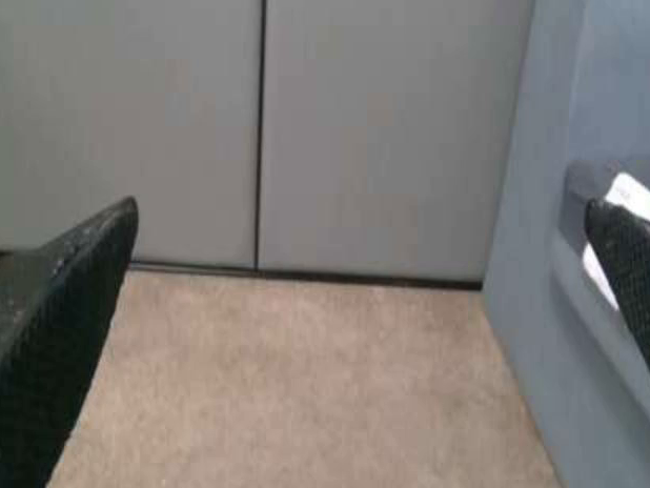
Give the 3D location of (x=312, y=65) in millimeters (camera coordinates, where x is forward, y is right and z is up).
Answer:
(786, -21, 209)

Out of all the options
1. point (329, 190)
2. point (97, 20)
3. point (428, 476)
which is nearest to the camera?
point (428, 476)

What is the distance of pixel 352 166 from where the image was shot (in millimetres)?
852

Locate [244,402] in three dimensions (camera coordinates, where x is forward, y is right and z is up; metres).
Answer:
(0.696, -0.110, -0.159)

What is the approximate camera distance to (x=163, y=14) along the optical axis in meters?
0.74

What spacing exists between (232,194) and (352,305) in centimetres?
24.9

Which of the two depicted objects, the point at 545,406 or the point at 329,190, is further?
the point at 329,190

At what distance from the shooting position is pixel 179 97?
0.79 metres

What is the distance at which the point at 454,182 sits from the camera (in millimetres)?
876

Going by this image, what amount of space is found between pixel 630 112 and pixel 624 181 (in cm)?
17.8

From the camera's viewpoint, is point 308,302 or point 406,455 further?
point 308,302

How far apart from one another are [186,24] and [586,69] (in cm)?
55.5

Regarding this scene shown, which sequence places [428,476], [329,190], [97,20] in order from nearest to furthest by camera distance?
1. [428,476]
2. [97,20]
3. [329,190]

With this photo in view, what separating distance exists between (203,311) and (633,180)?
610 mm

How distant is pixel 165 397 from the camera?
0.69 metres

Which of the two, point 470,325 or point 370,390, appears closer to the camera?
point 370,390

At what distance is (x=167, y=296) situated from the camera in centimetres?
83.9

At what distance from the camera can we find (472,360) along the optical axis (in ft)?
2.68

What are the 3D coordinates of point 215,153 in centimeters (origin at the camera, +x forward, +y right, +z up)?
(82.6, -18.1, 11.2)

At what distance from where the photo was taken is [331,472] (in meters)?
0.63

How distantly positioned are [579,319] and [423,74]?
359 mm

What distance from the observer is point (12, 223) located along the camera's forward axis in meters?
0.84

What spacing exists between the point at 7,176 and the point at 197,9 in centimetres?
37.7
